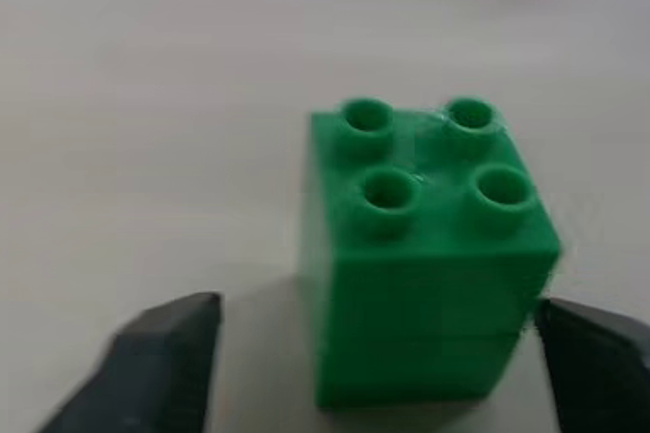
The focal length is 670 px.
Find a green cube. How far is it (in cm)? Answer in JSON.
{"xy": [427, 256], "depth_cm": 8.6}
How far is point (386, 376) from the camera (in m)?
0.104
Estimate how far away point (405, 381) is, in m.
0.105
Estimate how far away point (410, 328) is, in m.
0.096
